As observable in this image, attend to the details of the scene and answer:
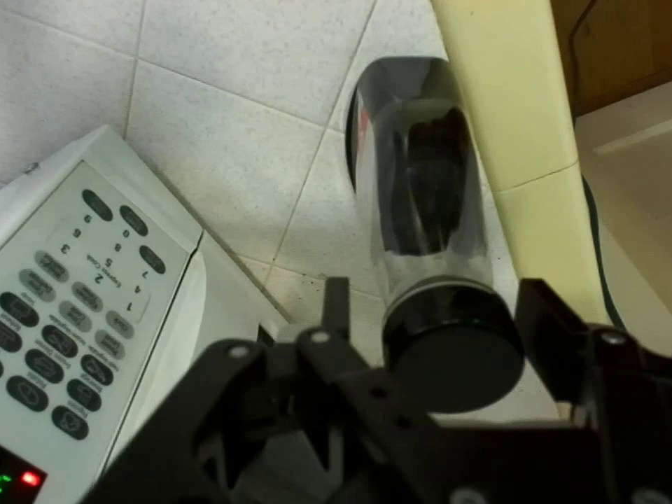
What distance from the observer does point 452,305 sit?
0.140 meters

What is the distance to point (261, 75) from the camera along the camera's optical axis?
281mm

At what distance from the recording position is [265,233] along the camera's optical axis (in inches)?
13.50

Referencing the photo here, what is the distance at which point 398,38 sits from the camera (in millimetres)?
269

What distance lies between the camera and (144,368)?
0.727 feet

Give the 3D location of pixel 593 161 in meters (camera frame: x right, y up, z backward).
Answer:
(0.537, 0.190, -1.071)

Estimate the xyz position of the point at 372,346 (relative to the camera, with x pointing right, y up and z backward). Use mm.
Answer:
(29, -75, -407)

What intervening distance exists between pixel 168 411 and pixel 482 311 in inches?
3.33

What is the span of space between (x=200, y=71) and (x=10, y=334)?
0.168 m

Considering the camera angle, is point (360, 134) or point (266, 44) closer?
point (360, 134)

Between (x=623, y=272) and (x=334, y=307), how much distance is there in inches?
27.02

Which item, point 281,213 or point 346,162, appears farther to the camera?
point 281,213

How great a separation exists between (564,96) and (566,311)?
19.2 centimetres

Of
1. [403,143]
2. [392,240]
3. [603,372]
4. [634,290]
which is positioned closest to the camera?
[603,372]

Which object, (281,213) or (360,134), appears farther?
(281,213)

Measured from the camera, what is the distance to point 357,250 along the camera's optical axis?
35.0cm

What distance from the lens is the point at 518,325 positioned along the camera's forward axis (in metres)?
0.167

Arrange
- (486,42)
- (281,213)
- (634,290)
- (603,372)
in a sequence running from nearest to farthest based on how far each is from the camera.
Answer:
(603,372) < (486,42) < (281,213) < (634,290)

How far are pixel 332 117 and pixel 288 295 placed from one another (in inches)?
5.49

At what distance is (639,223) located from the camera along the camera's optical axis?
2.903 feet

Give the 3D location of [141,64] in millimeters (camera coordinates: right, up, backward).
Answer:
(-105, 101, -277)

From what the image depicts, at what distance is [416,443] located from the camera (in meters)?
0.081
